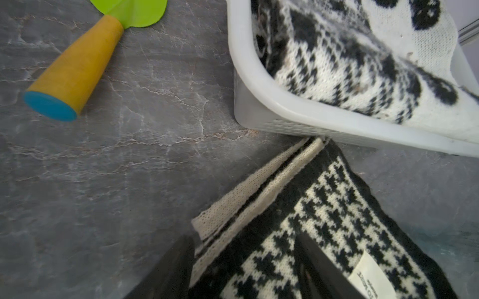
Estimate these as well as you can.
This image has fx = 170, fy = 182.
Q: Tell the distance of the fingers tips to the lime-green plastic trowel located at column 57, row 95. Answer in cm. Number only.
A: 13.9
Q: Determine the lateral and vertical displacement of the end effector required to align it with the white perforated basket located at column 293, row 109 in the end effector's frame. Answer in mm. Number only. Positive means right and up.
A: (26, 66)
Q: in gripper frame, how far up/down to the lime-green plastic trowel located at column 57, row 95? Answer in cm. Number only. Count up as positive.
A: 6.8
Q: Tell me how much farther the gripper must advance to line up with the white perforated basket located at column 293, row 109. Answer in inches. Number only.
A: 0.8
